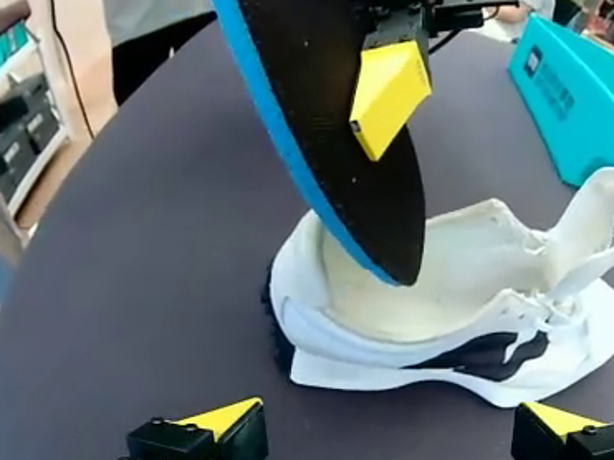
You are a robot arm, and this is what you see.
distance from camera to the spot at column 211, row 384?
0.228 meters
Distance between the spot at column 113, row 326 and the spot at column 211, row 384 please
0.105 meters
I'm wondering how far the spot at column 176, row 113 is from the spot at column 532, row 197.
0.466 meters
Estimate the camera's range to the spot at column 568, row 42.
0.484 meters
Which one is deeper in the image, the spot at column 532, row 197 or the spot at column 176, row 113?
the spot at column 176, row 113
